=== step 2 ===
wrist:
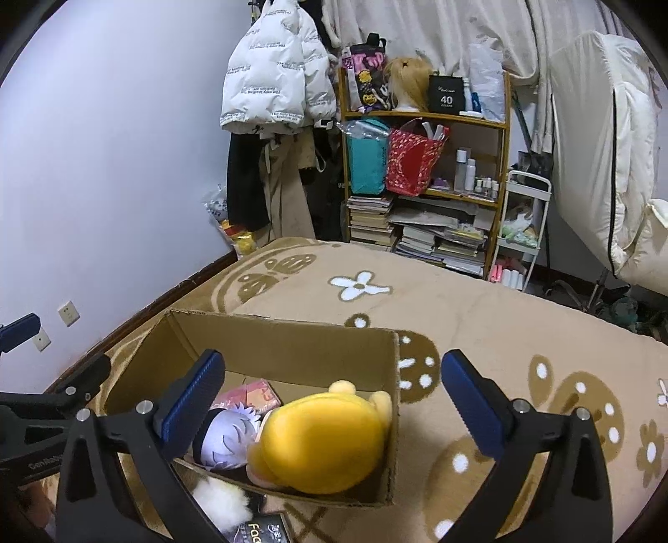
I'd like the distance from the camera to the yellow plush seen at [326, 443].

0.14 m

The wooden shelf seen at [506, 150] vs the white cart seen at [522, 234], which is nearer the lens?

the wooden shelf

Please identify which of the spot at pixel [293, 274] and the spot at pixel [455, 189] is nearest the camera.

the spot at pixel [293, 274]

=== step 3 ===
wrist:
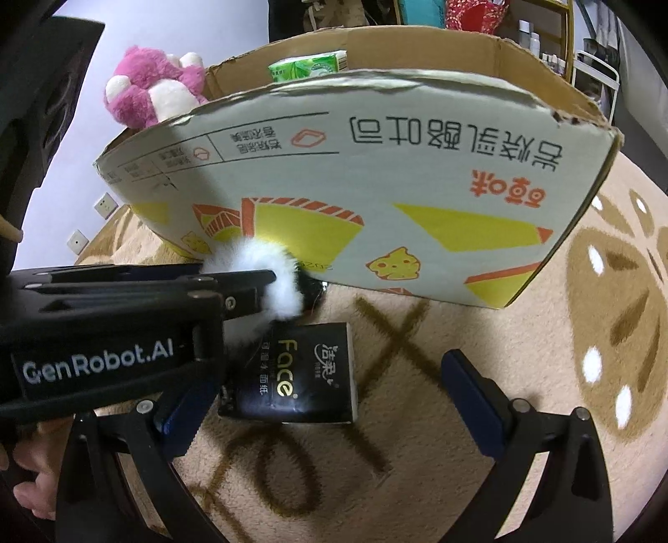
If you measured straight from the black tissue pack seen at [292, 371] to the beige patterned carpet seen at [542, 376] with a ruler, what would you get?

0.13 m

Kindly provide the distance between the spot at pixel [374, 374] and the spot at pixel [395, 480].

0.06 m

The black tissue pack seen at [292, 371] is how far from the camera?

0.11 m

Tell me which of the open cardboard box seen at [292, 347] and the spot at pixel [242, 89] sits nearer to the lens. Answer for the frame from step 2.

the open cardboard box seen at [292, 347]

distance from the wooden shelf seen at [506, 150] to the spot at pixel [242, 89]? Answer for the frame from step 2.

0.96 m

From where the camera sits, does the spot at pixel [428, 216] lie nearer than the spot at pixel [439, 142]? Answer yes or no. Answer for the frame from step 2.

no

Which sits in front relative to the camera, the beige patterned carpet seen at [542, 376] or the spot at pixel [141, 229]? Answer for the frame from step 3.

the beige patterned carpet seen at [542, 376]

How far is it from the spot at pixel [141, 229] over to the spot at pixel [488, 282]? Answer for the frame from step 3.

0.32 m

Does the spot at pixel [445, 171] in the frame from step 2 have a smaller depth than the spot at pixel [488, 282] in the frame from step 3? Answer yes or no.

no

